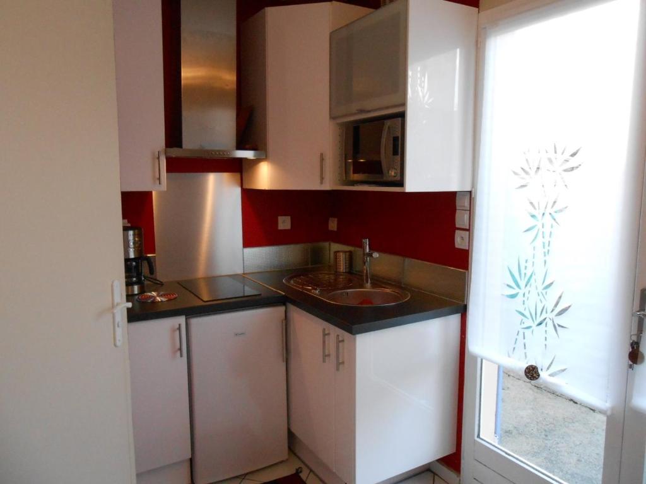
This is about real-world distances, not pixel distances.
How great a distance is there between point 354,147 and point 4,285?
1.62 meters

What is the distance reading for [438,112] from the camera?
6.93 ft

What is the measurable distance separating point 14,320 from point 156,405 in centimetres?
96

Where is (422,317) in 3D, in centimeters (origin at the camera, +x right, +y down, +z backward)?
(43, 33, -220)

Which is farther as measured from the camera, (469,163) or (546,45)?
(469,163)

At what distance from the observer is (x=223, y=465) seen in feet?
8.07

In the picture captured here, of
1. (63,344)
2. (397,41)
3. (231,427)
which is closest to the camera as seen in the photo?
(63,344)

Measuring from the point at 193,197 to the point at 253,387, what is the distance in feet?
3.65

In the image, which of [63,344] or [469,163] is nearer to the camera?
[63,344]

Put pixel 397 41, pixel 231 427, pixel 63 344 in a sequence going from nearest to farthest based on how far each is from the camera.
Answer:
pixel 63 344, pixel 397 41, pixel 231 427

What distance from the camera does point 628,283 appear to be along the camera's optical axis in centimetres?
167

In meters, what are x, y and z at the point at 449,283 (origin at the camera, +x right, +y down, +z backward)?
(0.60, 0.20, -2.40)

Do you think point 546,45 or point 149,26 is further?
point 149,26

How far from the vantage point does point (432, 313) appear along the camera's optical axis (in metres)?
2.22

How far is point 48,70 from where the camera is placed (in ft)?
4.88

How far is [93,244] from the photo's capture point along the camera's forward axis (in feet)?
5.37

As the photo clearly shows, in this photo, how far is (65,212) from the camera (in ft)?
5.10

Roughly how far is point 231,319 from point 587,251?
1.53 metres

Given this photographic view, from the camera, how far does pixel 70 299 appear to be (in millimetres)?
1591

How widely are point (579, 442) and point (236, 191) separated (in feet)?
6.98

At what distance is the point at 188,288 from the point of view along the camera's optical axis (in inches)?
105

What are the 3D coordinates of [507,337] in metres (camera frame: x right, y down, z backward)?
(0.77, 0.40, -2.09)

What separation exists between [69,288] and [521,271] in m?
1.65
